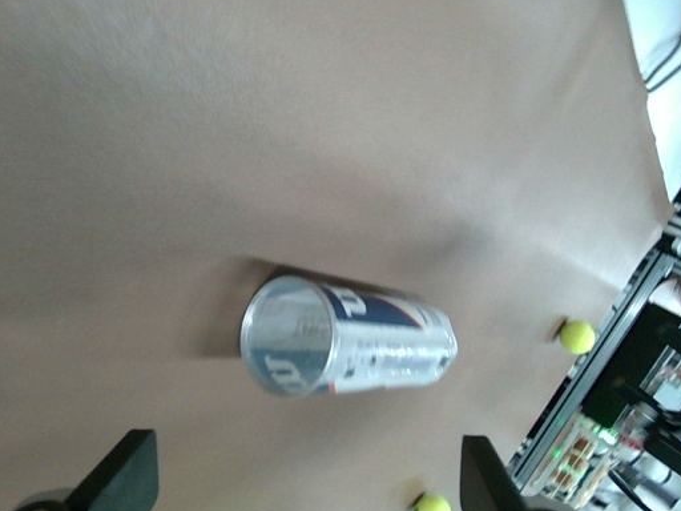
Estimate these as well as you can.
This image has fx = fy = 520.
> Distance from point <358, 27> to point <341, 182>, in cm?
10.0 centimeters
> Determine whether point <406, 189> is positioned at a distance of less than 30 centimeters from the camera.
no
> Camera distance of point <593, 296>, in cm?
114.9 centimeters
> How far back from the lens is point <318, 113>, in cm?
31.4 centimeters
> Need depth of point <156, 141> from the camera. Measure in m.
0.249 meters
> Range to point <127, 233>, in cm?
26.0 centimeters
